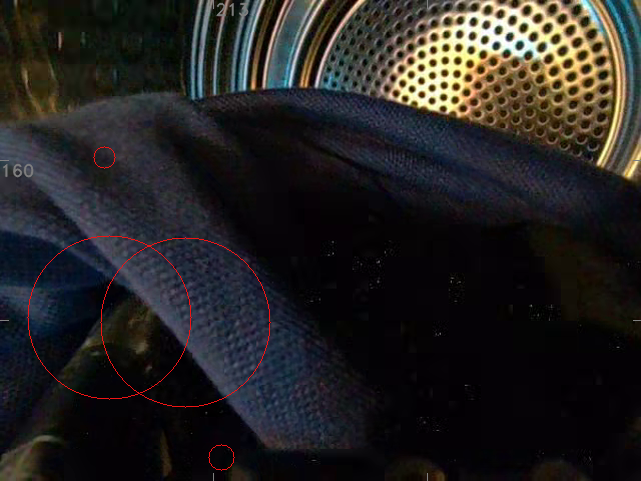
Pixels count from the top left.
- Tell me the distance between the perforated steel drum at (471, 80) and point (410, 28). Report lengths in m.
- ~0.086 metres
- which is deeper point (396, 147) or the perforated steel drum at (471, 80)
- The perforated steel drum at (471, 80)
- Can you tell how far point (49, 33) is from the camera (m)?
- ~0.328 metres
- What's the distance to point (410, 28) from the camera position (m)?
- ~0.429 metres
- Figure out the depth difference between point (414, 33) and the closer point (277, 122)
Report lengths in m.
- ~0.352 metres
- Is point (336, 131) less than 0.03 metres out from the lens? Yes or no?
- No
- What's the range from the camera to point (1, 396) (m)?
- ~0.063 metres
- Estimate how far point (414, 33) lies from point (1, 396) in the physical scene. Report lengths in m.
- ~0.463 metres
